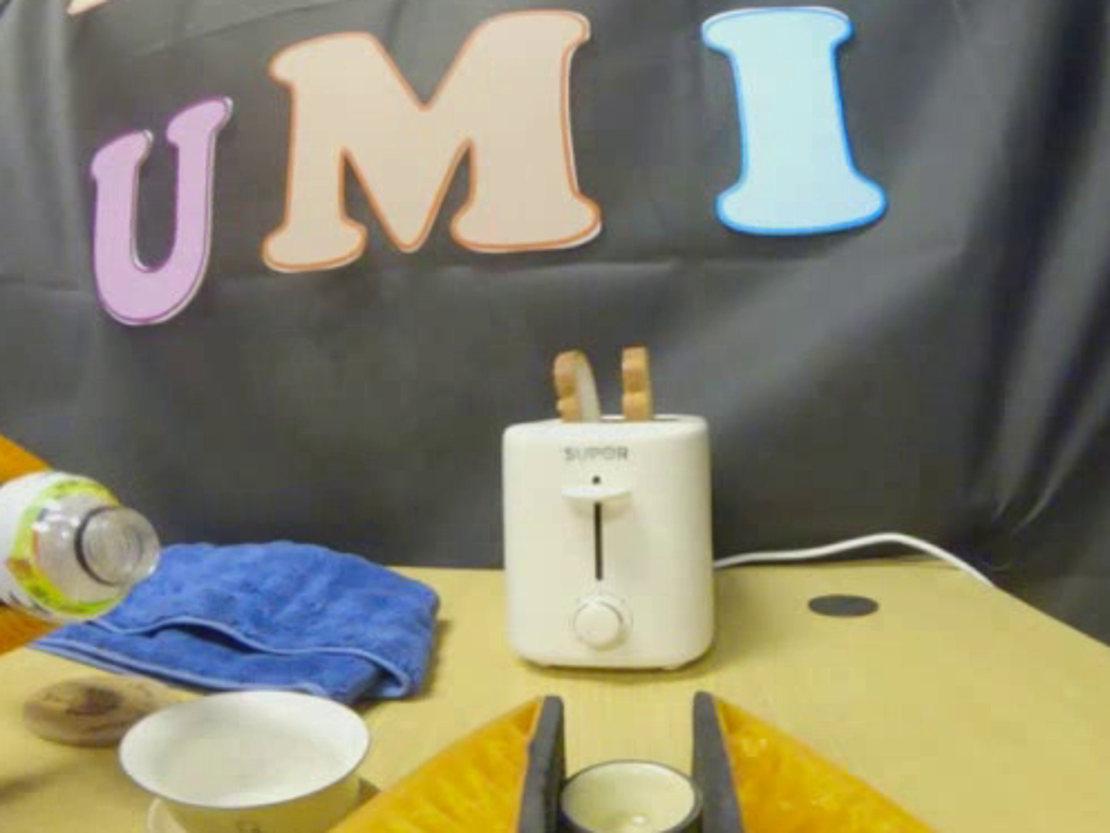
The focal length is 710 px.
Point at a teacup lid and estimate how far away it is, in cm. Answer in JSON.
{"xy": [629, 813], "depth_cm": 11.5}
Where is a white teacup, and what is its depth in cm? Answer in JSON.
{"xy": [247, 757], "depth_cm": 19.6}
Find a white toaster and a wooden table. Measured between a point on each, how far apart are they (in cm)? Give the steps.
White toaster: pixel (607, 538), depth ≈ 45.0 cm
Wooden table: pixel (1102, 757), depth ≈ 25.5 cm
Gap in the image plane ≈ 26.4 cm
Depth gap = 45.0 − 25.5 = 19.5 cm
Distance = √(gap in the image plane² + depth gap²) = √(26.4² + 19.5²) = 32.8 cm
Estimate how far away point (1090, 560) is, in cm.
75.6
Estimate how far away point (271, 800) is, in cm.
17.2
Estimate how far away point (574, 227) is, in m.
0.78
